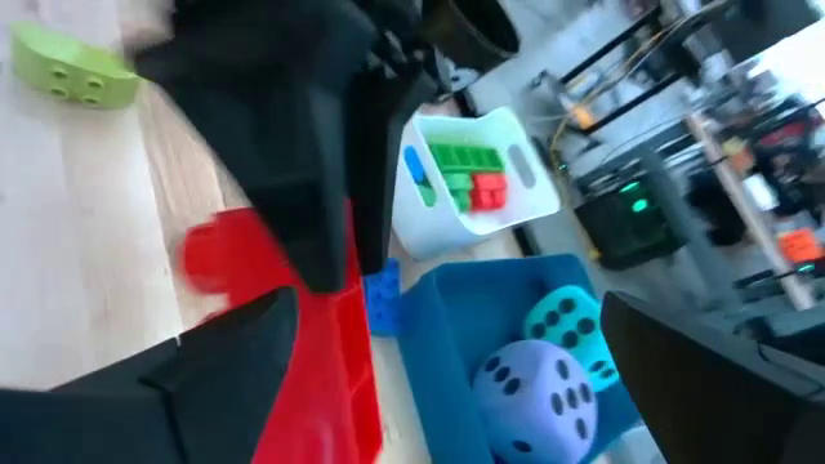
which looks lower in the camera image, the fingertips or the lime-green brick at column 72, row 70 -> The fingertips
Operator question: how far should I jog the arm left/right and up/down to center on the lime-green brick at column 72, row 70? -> Left 21.3 cm and up 5.9 cm
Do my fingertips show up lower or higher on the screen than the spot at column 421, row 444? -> Higher
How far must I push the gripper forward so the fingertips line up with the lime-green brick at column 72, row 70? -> Approximately 16.9 cm
